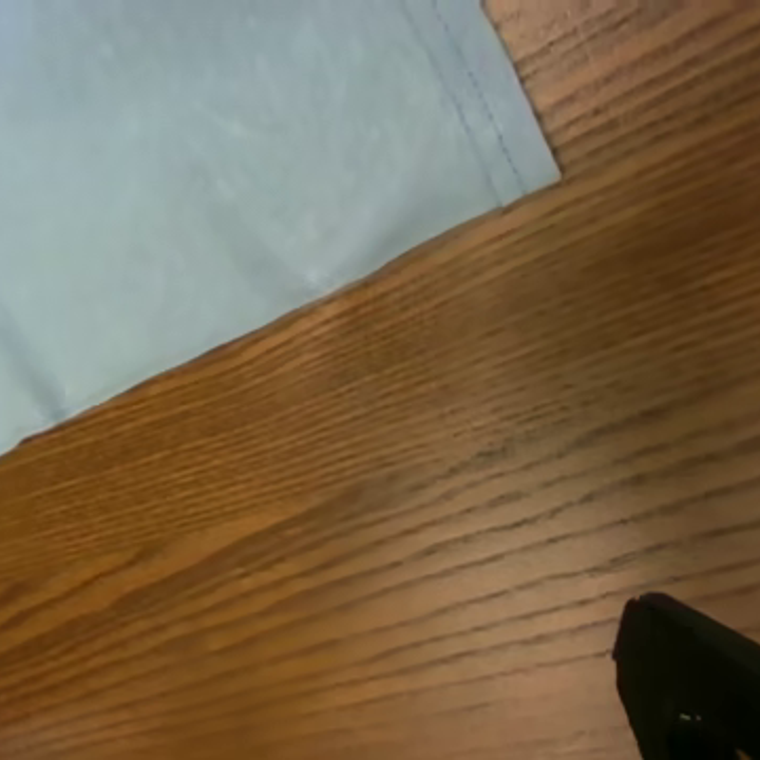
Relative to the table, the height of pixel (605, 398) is 0.0 cm.
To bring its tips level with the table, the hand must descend 11.1 cm.
